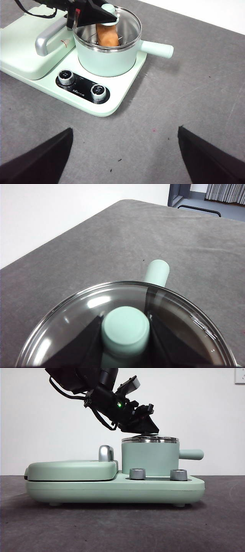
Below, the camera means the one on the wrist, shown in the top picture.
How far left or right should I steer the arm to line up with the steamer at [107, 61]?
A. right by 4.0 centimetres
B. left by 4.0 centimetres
B
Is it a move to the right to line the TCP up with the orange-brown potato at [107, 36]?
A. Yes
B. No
B
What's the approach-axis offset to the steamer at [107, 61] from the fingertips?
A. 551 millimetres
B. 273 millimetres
B
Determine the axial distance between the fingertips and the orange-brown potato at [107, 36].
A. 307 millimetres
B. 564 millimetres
A
